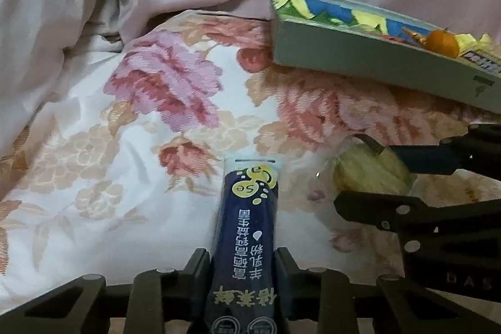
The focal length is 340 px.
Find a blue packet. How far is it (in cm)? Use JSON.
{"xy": [241, 297], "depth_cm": 12.5}
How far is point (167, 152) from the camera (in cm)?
24.1
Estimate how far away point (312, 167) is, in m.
0.254
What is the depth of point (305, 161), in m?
0.258
